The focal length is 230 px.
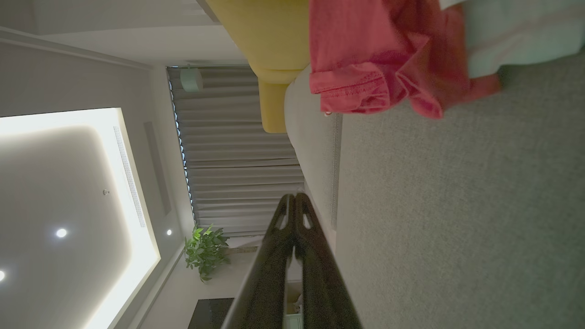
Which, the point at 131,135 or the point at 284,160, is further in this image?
the point at 284,160

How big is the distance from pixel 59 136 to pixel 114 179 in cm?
82.8

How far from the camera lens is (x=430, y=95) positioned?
0.327 feet

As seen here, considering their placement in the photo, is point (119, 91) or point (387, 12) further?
point (119, 91)

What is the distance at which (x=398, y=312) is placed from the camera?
0.662 ft

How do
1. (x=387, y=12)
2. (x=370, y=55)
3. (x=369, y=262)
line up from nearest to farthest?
(x=387, y=12)
(x=370, y=55)
(x=369, y=262)

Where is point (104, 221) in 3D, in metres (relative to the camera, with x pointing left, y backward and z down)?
(2.212, -2.576, 0.461)

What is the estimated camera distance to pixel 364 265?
0.889 feet

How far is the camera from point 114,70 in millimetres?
2527

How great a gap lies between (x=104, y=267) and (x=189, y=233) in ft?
5.28

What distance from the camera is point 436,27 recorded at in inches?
4.12

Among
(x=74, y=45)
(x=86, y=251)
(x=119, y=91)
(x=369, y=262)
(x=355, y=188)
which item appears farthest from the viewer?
(x=119, y=91)

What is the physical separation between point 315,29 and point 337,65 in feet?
0.15

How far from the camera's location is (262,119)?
295.4 centimetres

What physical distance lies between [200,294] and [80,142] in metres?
2.29

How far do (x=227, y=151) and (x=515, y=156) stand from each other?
12.561ft

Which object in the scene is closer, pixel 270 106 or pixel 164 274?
pixel 270 106

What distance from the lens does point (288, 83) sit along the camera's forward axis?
88.95 inches

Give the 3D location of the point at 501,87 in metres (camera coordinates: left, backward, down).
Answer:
(-0.100, -0.104, -0.046)

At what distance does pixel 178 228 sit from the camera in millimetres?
4049

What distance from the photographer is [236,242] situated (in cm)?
405.8

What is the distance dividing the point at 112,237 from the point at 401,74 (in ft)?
11.49

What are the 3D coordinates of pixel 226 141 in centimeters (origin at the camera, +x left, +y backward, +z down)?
(108.7, -365.0, -65.6)
